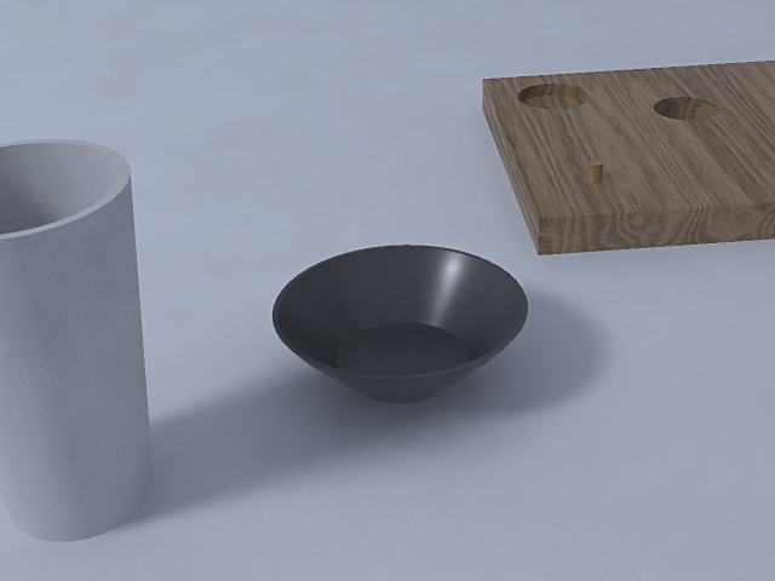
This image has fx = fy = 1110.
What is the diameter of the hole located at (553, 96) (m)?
0.040
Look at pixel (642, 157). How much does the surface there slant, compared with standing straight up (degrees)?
90
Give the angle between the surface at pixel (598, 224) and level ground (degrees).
90
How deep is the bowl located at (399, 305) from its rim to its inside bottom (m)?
0.023
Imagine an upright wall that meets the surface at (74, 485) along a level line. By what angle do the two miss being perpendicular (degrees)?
85
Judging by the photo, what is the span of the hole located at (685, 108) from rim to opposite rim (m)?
0.034
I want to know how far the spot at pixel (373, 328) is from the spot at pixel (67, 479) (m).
0.145
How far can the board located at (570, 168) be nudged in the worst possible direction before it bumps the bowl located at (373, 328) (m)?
0.062
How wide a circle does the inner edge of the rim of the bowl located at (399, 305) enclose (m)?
0.091
